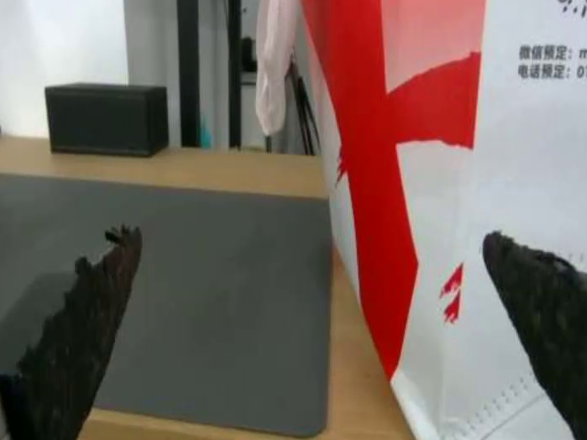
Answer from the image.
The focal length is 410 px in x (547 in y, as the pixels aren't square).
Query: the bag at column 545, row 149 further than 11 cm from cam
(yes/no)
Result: Yes
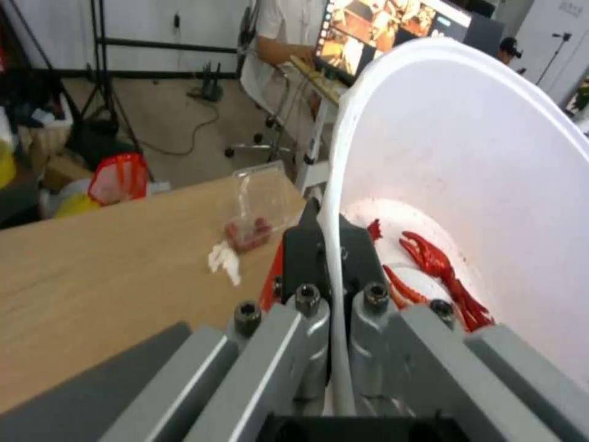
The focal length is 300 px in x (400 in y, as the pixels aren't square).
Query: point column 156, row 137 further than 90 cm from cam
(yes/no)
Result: Yes
